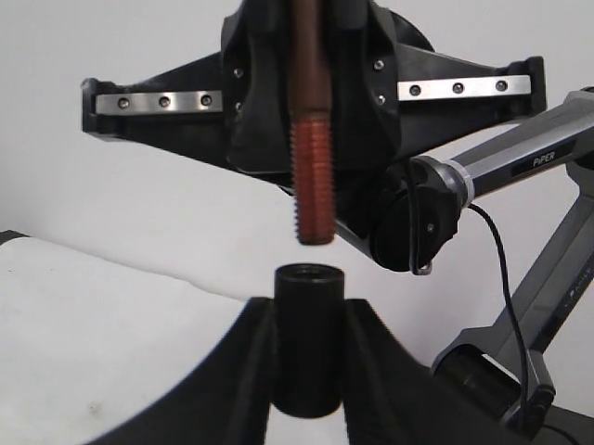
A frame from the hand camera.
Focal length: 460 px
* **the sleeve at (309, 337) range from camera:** 104 millimeters
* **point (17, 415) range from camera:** 423 millimeters
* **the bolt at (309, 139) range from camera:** 98 millimeters
